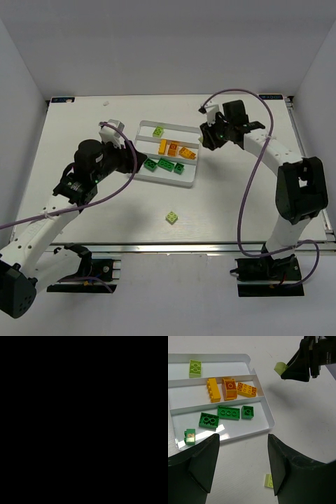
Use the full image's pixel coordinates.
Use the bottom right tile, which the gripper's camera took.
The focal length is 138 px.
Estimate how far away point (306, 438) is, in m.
0.464
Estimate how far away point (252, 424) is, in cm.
41.2
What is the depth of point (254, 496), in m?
0.347
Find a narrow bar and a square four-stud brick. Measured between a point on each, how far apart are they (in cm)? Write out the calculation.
Narrow bar: pixel (213, 389), depth ≈ 37.2 cm
Square four-stud brick: pixel (247, 412), depth ≈ 40.8 cm
Difference across the image ≈ 11.2 cm
Depth difference = 40.8 − 37.2 = 3.6 cm
Straight-line distance = √(difference across the image² + depth difference²) = √(11.2² + 3.6²) = 11.8 cm
